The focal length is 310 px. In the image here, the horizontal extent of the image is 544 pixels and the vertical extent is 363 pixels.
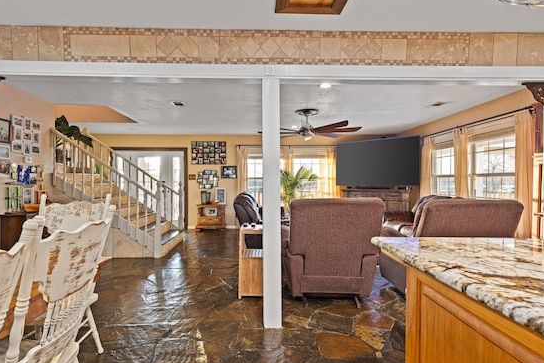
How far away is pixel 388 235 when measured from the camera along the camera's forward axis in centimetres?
387

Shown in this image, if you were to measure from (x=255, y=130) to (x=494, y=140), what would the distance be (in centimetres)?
417

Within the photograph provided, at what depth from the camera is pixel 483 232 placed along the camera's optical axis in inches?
106

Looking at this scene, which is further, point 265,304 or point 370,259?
point 370,259

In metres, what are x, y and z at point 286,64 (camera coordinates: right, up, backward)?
(0.11, 0.92, -2.44)

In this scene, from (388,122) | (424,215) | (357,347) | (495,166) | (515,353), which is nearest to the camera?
(515,353)

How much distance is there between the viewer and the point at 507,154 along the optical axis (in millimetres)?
4374

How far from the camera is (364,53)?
2.49m

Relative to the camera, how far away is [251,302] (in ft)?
9.75

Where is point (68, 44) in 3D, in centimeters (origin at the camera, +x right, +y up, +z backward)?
(-155, 105, -230)

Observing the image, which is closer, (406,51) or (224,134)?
(406,51)

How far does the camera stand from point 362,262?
115 inches

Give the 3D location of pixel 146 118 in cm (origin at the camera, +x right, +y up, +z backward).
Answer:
(-224, 112, -540)

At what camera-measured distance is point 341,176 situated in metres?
7.26

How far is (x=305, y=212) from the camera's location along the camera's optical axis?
2762 mm

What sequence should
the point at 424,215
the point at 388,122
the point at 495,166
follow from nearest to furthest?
the point at 424,215
the point at 495,166
the point at 388,122

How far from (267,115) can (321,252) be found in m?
1.36

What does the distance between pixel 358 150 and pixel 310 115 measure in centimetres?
211

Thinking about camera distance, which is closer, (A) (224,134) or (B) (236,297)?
(B) (236,297)

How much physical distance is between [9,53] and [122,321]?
2284 millimetres

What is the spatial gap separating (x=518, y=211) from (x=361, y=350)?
69.1 inches

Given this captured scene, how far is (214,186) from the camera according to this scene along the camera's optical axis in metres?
7.46

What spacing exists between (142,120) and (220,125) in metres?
1.44
